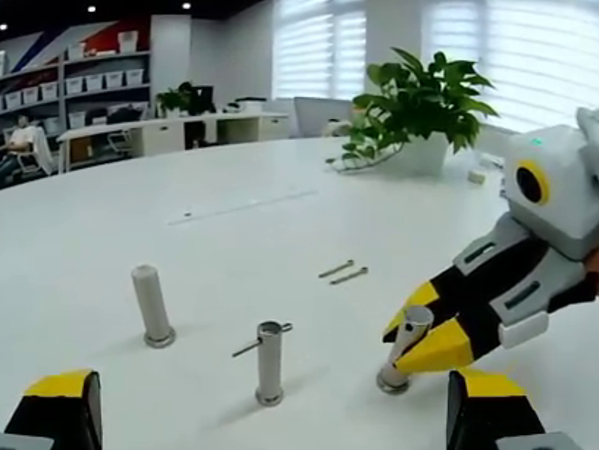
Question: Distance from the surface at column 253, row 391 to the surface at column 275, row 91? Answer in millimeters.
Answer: Looks like 4652 mm.

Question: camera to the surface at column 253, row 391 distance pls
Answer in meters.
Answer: Around 0.186 m.

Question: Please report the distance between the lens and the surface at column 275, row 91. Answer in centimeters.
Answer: I'd estimate 433.3 cm.

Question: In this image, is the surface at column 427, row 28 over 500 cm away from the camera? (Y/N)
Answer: N

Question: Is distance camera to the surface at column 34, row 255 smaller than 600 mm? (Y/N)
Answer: Y

